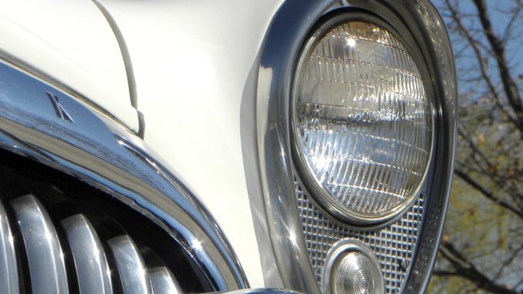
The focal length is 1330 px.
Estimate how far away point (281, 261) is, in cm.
113.4
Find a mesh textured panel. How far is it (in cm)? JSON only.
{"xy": [378, 240], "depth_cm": 121.2}
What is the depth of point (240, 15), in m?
1.197
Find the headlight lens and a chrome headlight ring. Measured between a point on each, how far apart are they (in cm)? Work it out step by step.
Headlight lens: at (361, 119), depth ≈ 118.3 cm
Chrome headlight ring: at (281, 132), depth ≈ 114.0 cm
Difference across the image ≈ 7.1 cm
Depth difference = 118.3 − 114.0 = 4.3 cm
Total distance = √(difference across the image² + depth difference²) = √(7.1² + 4.3²) = 8.3 cm
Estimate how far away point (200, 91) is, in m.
1.132
